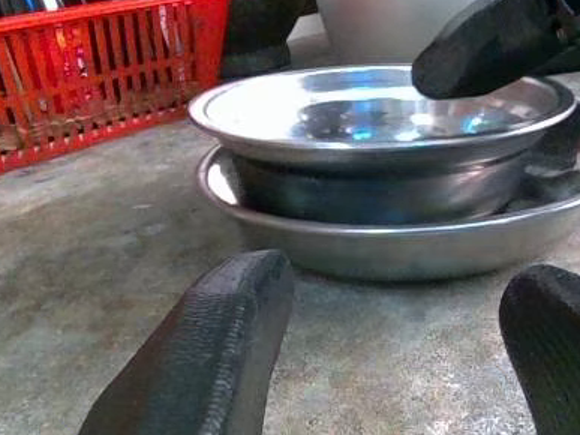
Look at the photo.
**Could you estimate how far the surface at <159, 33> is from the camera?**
The surface at <159, 33> lies at roughly 39.9 centimeters from the camera.

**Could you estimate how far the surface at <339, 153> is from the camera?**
The surface at <339, 153> lies at roughly 18.3 centimeters from the camera.

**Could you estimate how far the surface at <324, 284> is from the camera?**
The surface at <324, 284> lies at roughly 20.2 centimeters from the camera.

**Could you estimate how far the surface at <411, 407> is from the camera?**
The surface at <411, 407> lies at roughly 14.3 centimeters from the camera.

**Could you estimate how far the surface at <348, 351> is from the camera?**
The surface at <348, 351> lies at roughly 16.7 centimeters from the camera.

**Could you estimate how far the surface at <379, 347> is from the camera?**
The surface at <379, 347> lies at roughly 16.6 centimeters from the camera.

